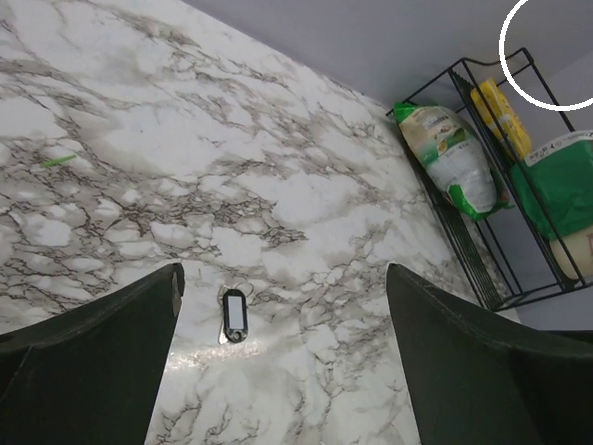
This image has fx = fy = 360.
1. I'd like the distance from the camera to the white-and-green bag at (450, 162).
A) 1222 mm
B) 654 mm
B) 654 mm
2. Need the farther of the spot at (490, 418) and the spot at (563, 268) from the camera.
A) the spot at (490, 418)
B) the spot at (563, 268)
B) the spot at (563, 268)
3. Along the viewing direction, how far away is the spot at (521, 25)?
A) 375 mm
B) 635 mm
B) 635 mm
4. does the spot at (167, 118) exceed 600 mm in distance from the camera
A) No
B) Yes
A) No
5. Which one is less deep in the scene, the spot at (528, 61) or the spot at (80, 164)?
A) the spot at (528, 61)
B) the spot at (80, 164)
B) the spot at (80, 164)
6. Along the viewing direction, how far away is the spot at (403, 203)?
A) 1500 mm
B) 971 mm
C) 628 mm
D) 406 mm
C) 628 mm
